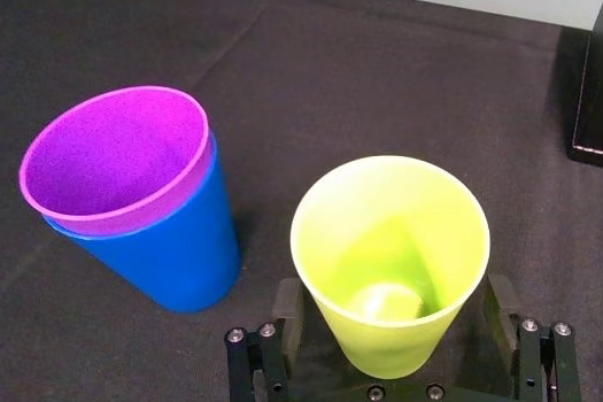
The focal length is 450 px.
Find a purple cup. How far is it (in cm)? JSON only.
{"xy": [122, 157], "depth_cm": 19.3}
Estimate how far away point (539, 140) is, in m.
0.285
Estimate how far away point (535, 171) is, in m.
0.269
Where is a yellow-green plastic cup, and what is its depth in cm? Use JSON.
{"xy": [392, 238], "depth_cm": 19.2}
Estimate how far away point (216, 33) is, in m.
0.377
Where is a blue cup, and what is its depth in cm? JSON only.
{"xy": [183, 259], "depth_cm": 17.6}
